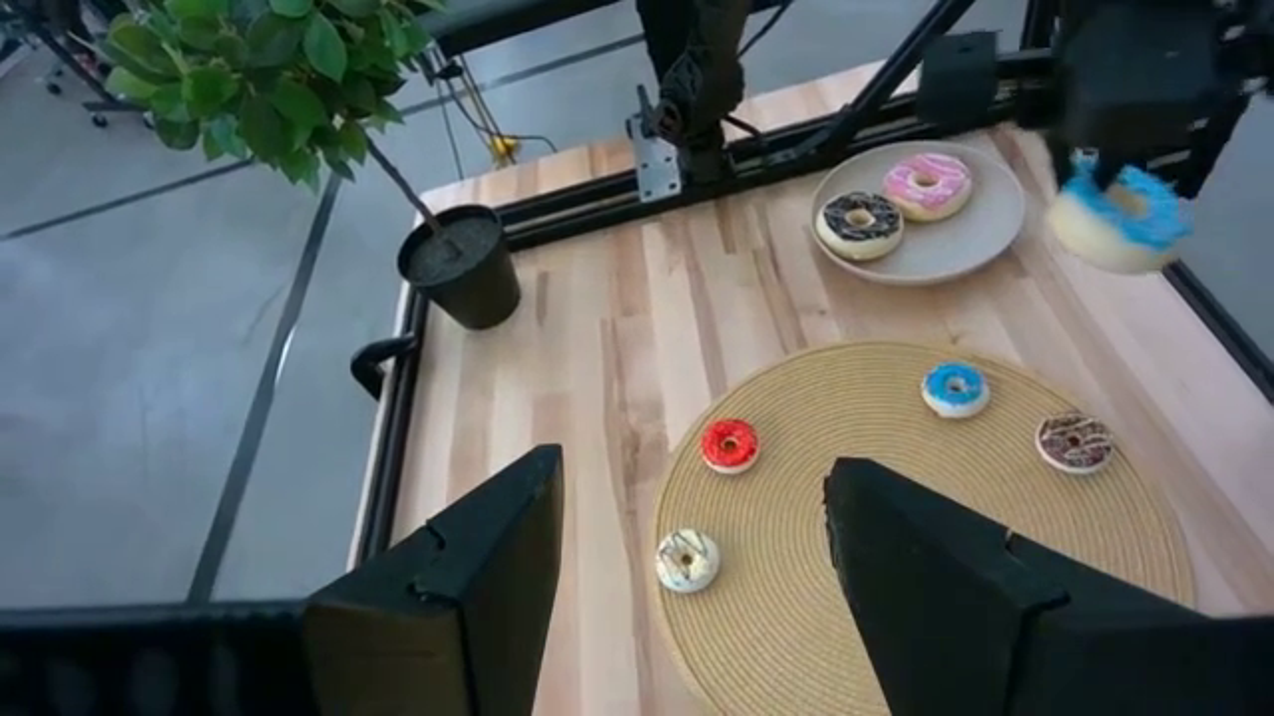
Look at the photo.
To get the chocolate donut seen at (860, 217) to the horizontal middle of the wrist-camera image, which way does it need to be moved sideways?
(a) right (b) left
(b)

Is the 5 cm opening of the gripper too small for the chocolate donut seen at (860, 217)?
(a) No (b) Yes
(b)

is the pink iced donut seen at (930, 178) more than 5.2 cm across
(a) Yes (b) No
(a)

